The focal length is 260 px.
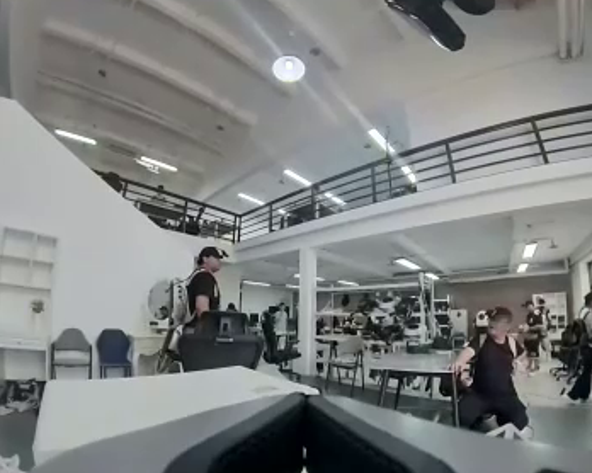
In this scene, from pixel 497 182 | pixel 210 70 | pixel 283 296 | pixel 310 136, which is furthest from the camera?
pixel 283 296

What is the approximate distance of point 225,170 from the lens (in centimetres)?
819.8

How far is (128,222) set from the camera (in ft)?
11.252

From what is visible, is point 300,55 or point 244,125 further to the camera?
point 244,125

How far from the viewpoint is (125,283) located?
10.514ft

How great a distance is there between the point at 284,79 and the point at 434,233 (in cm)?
347.7

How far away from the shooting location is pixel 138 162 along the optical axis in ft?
24.357

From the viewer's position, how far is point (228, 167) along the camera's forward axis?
26.571 ft

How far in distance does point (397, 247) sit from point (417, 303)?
1955mm

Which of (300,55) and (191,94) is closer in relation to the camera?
(300,55)

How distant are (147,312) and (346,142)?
6021 mm

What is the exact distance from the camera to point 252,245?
5.706 m

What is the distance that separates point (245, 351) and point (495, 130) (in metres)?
4.298

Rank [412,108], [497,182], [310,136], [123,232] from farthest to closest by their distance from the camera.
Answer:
[310,136]
[412,108]
[123,232]
[497,182]

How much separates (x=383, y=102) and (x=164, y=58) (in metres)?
4.840

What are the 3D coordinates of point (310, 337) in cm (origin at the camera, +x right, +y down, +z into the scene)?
(24.8, 172.6, 414.5)

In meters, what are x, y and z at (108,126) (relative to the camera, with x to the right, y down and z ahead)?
(-5.322, -3.290, 6.267)

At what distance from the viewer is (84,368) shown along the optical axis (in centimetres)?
245.4

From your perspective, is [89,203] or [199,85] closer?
[89,203]

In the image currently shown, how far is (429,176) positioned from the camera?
12.440 feet

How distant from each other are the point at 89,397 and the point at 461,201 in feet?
12.390

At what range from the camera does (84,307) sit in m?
2.662

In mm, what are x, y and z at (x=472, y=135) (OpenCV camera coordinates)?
(2580, -1570, 3316)
